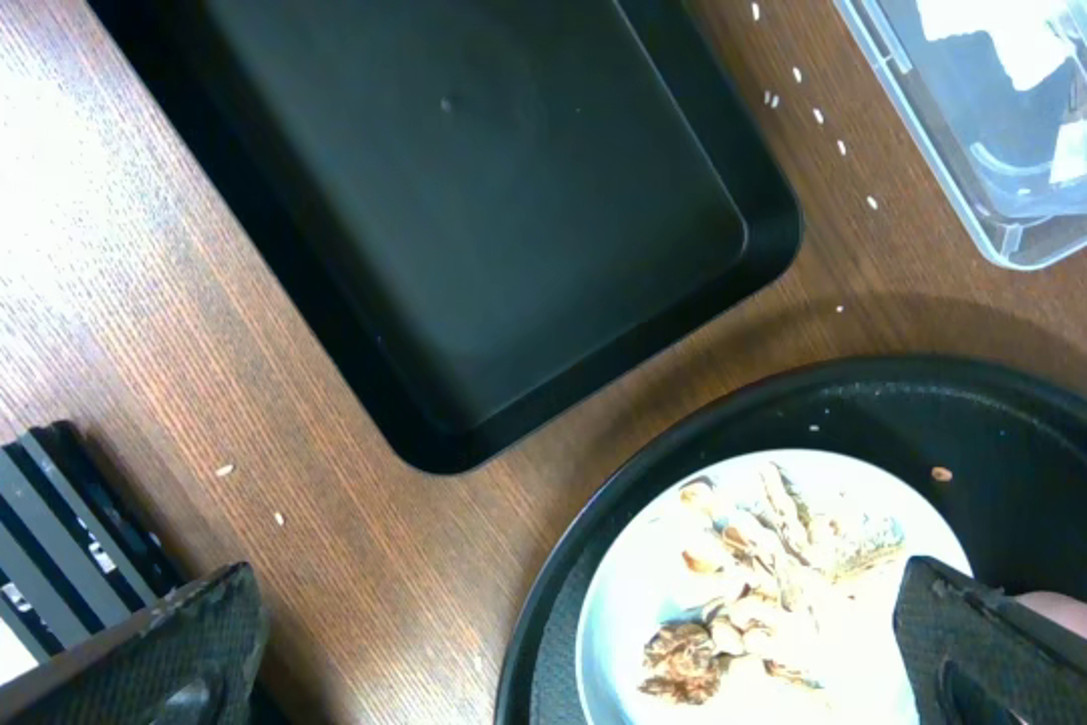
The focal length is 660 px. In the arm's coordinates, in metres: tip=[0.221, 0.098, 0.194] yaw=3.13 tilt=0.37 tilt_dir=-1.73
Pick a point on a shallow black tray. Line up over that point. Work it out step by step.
Shallow black tray: at (1077, 520)
Where the gripper would land: (557, 404)
Gap right in the picture ≈ 0.255 m
Gap up in the picture ≈ -0.060 m
Picture right, in the arm's axes = (cos(yaw), sin(yaw)) = (cos(3.13), sin(3.13)) = (-1.000, 0.012)
Picture up, in the arm's axes = (-sin(yaw), cos(yaw)) = (-0.012, -1.000)
Move = gap right · picture right + gap up · picture up = 0.255 · (-1.000, 0.012) + (-0.060) · (-0.012, -1.000) = (-0.254, 0.063) m
New position = tip + move = (0.221, 0.098) + (-0.254, 0.063) = (-0.033, 0.161) m
Length of the move = √((-0.254)² + 0.063²) = 0.262 m
Lined up already (within 0.02 m)? 0.262 ≥ 0.02, so no
